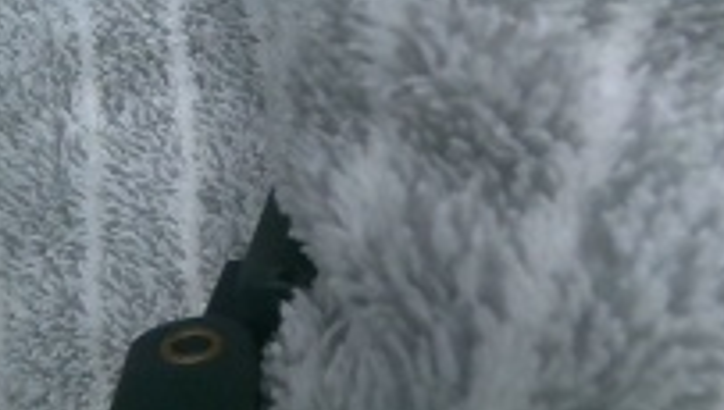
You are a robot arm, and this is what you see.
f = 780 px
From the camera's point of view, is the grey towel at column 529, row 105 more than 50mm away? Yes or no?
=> yes
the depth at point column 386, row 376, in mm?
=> The depth is 67mm.
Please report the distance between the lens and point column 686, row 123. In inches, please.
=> Maybe 2.5in.
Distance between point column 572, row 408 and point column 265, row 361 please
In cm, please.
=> About 3.0cm.
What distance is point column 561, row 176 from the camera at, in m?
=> It's 0.064m away.
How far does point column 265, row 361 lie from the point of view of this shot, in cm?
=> The camera is 7.6cm from point column 265, row 361.
